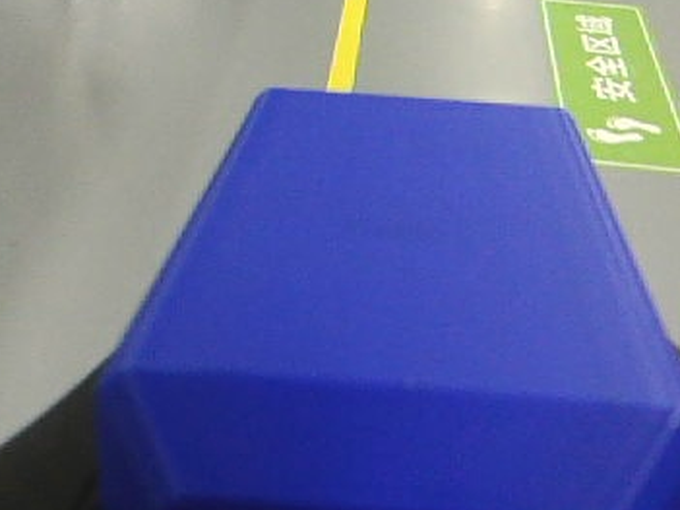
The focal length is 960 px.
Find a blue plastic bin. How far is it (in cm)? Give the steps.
Position in the image: (396, 400)
Endpoints: (113, 357), (677, 357)
Span in pixels = 677 − 113 = 564 px
Physical span ≈ 4.6 cm
Distance from the camera = focal length × physical span / span in pixels = 960 × 4.6 / 564 = 7.8 cm
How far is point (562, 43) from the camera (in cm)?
236.7
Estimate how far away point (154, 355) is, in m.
0.07
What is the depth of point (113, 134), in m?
1.86
